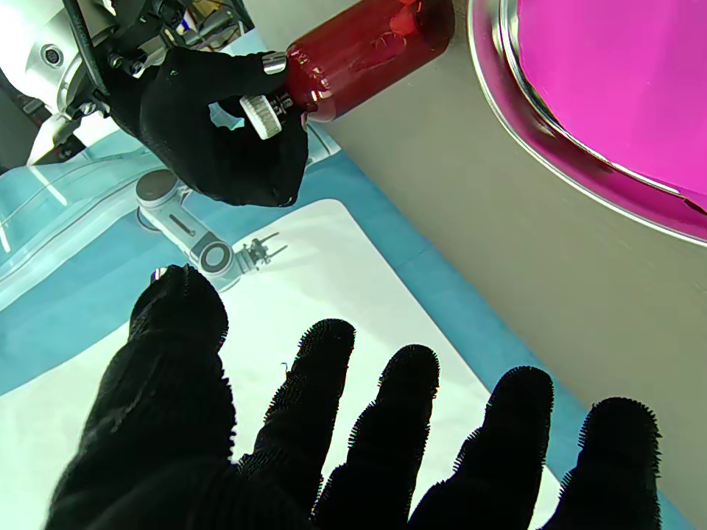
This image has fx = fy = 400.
Tell me the distance from the viewpoint to the spot at pixel (563, 89). Tell me briefly.
=> It's 21.5 centimetres away.
Of the spot at pixel (1, 160) and the spot at pixel (410, 40), which is a longer way from the camera? Tell me briefly.
=> The spot at pixel (1, 160) is farther.
Please report the distance between the lens and the spot at pixel (374, 449). Tell me briefly.
=> 10.7 centimetres, roughly.
Could you tell me how far apart the spot at pixel (532, 112) and the spot at pixel (1, 160) really are? Tell me briefly.
=> Looks like 481.2 centimetres.
Say the depth of the spot at pixel (4, 193). Tell me briefly.
=> It's about 92.2 centimetres away.
The spot at pixel (276, 381) or the spot at pixel (532, 112): which one is farther away from the camera? Tell me briefly.
=> My answer is the spot at pixel (276, 381).
How far apart, point to point, are the spot at pixel (563, 89) and the spot at pixel (4, 193)? Tell me briefly.
=> Straight line: 117.6 centimetres.
Any idea how far the spot at pixel (276, 381) is from the spot at pixel (410, 40)? Tell me briefly.
=> approx 54.8 centimetres
